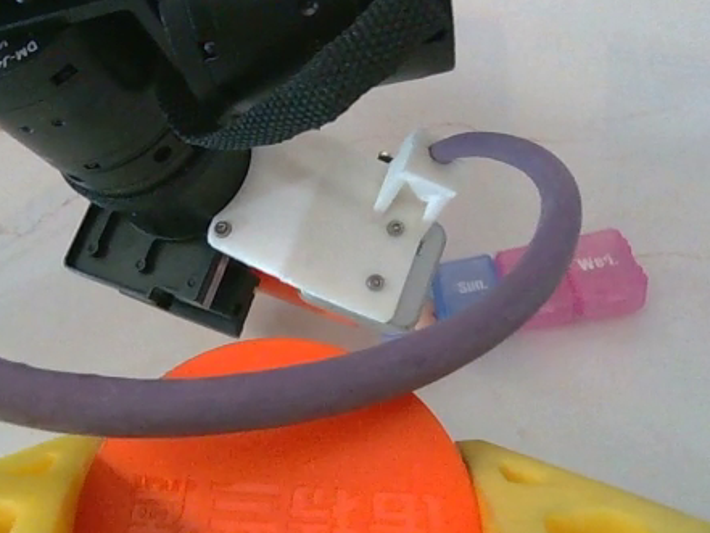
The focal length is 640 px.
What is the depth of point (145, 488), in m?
0.077
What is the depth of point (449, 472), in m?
0.077
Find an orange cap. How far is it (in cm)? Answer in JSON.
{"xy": [276, 514], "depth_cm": 7.5}
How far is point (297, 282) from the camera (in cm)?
21.1
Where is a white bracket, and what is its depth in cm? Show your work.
Pixel: (324, 224)
Edge pixels: (249, 172), (442, 245)
Size in pixels = √((442 - 249)² + (245 - 172)²) = 206 px
Actual size ≈ 7.1 cm
Distance = focal length · actual size / size in pixels = 640 · 7.1 / 206 = 22.1 cm
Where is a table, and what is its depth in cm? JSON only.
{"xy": [662, 103], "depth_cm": 37.4}
